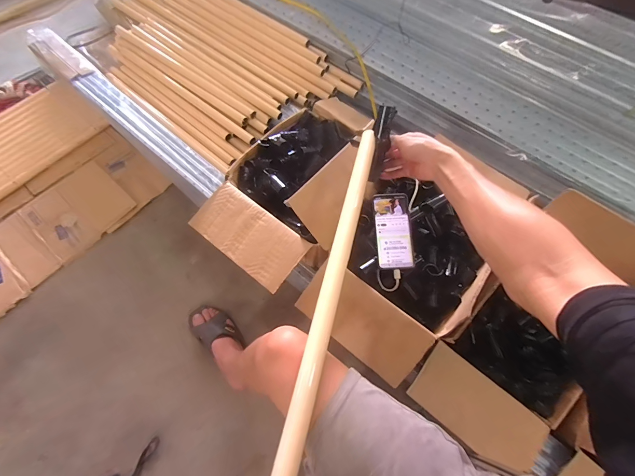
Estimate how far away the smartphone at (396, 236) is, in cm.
67.8
